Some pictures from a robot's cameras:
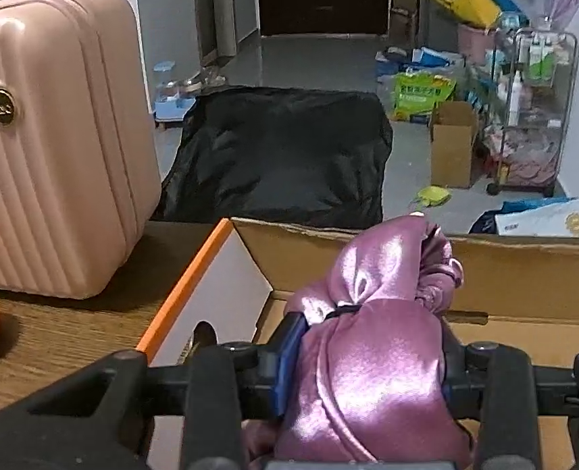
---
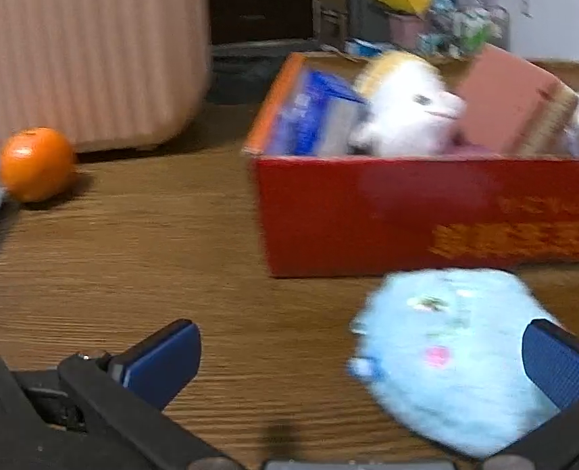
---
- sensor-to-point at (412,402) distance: 16 centimetres
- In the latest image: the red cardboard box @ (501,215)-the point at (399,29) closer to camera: The red cardboard box @ (501,215)
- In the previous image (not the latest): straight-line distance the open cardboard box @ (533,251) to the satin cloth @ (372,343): 24 centimetres
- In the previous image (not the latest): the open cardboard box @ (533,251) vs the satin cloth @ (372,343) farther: The open cardboard box
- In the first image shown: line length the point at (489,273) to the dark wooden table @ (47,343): 34 centimetres
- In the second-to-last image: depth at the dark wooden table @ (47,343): 36 centimetres
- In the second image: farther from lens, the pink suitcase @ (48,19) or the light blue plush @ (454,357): The pink suitcase
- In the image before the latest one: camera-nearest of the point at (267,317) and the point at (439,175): The point at (267,317)
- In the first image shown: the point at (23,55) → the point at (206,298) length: 19 centimetres
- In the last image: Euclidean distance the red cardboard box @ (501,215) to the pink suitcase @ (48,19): 37 centimetres
